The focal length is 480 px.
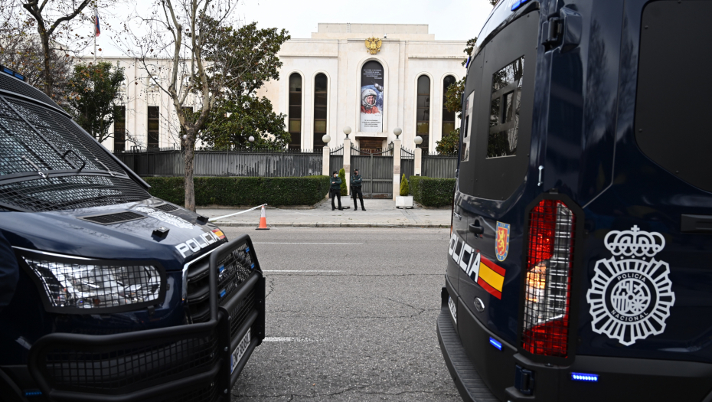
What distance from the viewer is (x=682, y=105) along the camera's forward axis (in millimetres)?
2045

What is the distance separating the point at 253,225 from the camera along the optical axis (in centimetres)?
1517

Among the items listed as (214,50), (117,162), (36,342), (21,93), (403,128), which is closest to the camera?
(36,342)

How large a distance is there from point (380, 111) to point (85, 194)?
44.2 m

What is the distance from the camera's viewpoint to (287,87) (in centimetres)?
4656

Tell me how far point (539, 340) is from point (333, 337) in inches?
107

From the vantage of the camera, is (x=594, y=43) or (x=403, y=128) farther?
(x=403, y=128)

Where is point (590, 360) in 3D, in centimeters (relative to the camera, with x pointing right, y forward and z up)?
(104, 211, -71)

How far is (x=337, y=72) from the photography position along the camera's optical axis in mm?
45969

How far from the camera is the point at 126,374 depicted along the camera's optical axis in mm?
2041

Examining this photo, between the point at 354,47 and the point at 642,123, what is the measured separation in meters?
45.6

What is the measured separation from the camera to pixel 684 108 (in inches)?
80.4

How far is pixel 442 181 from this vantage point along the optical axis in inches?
809

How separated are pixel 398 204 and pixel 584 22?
18962 millimetres

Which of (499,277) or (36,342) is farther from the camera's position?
(499,277)

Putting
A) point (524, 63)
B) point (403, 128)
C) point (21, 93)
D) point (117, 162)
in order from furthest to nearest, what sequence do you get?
point (403, 128) > point (117, 162) > point (21, 93) > point (524, 63)

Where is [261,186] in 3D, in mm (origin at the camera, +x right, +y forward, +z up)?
(-3965, 19922, 610)

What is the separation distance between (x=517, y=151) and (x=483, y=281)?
30.1 inches

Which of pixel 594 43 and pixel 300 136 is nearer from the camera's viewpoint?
pixel 594 43

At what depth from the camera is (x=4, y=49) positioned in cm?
1452

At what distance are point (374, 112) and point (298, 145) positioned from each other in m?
8.21

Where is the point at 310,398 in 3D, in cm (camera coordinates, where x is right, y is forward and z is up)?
(-32, 337, -140)

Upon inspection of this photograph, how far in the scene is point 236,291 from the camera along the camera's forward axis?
9.67 feet
